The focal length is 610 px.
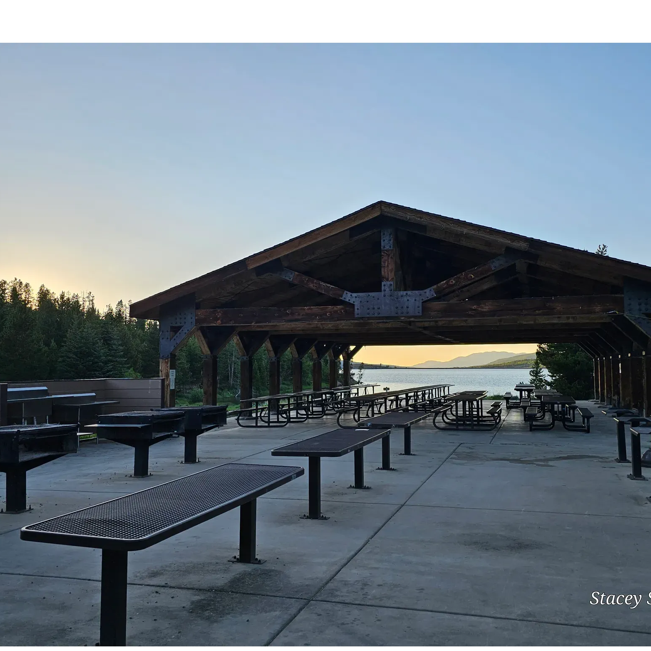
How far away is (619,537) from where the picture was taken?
4.53m

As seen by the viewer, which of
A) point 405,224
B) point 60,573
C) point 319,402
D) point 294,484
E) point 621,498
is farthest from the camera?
point 319,402

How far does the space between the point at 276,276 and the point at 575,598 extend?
10631 millimetres

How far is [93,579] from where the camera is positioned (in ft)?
12.1

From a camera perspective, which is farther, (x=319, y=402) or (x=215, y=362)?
(x=319, y=402)

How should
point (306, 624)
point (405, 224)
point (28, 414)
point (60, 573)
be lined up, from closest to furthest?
point (306, 624), point (60, 573), point (28, 414), point (405, 224)

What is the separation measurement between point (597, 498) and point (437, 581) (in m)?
3.18

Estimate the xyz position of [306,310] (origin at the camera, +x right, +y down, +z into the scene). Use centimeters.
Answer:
(-40, -32, 1295)

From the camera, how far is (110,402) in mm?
11482

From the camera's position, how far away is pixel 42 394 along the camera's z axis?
35.4ft

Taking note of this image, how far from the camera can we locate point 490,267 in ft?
37.4

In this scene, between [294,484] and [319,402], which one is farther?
[319,402]

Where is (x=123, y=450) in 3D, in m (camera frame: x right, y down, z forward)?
(-3.38, 2.09, 10.27)

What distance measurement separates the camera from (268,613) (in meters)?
3.09

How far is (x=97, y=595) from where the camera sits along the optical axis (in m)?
3.41

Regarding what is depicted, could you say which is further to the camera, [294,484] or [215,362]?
[215,362]

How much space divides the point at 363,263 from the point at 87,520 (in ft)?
40.7

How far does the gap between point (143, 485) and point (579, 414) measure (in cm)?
1498

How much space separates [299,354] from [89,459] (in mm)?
12128

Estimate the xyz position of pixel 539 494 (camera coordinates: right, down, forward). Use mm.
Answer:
(2227, 1756, 6245)

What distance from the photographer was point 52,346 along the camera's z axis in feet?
212

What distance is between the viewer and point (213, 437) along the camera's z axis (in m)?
12.2

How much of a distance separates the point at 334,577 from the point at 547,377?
43505 mm
